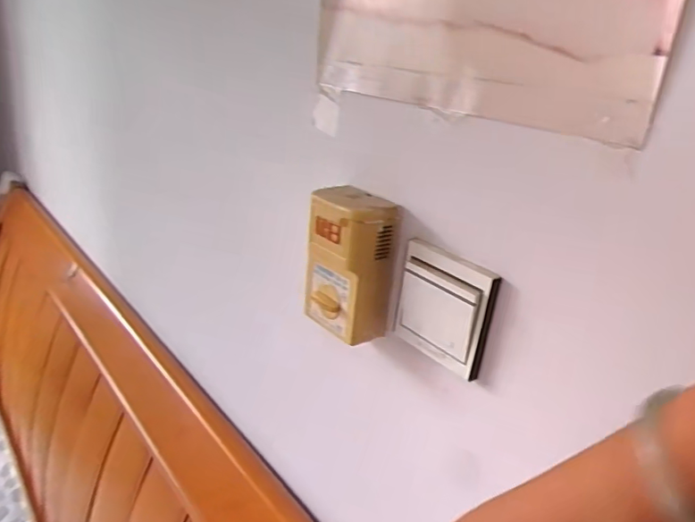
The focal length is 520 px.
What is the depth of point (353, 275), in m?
0.44
